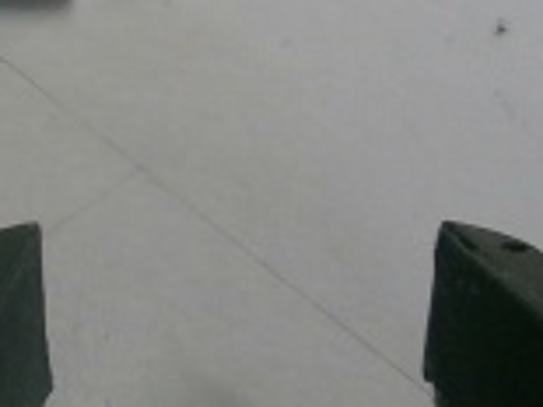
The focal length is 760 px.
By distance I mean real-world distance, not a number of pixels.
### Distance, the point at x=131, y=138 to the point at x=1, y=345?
4.1 inches.

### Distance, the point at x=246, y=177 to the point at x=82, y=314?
2.0 inches.

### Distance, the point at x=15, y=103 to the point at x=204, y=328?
2.9 inches.

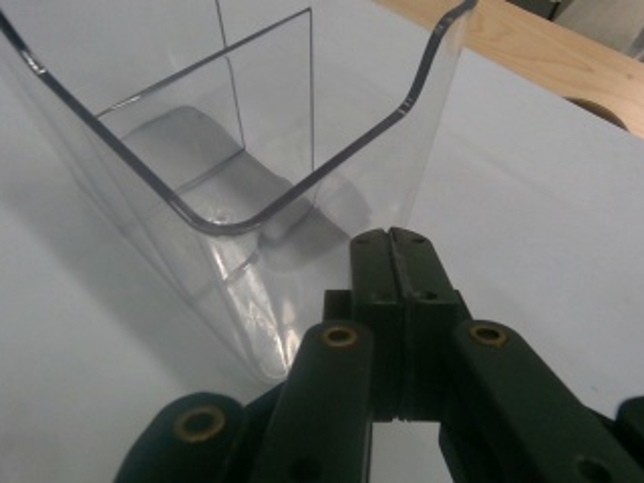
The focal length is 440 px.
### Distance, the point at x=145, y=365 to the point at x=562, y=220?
6.4 inches.

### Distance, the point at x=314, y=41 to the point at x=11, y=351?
7.6 inches.

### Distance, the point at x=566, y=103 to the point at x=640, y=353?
5.0 inches.

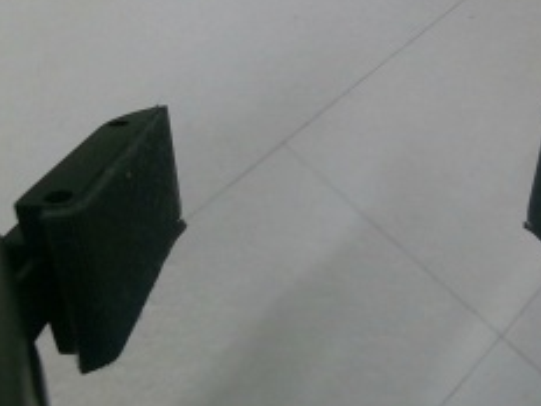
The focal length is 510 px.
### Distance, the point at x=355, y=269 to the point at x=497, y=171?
2.3 inches.

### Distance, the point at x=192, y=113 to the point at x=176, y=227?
3.2 inches.

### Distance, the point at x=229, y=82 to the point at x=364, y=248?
3.3 inches.

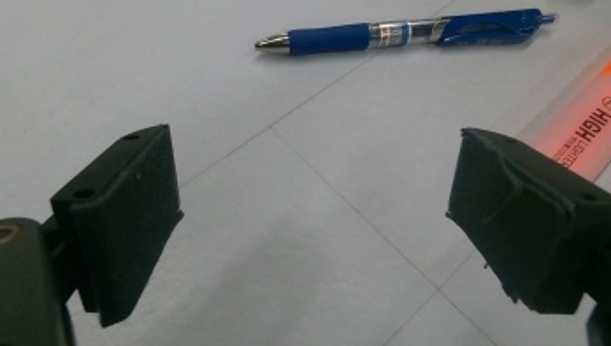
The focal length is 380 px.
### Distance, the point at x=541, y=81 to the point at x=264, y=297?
6.3 inches.

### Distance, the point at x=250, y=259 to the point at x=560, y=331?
4.2 inches.

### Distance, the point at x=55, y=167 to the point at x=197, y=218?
2.6 inches.

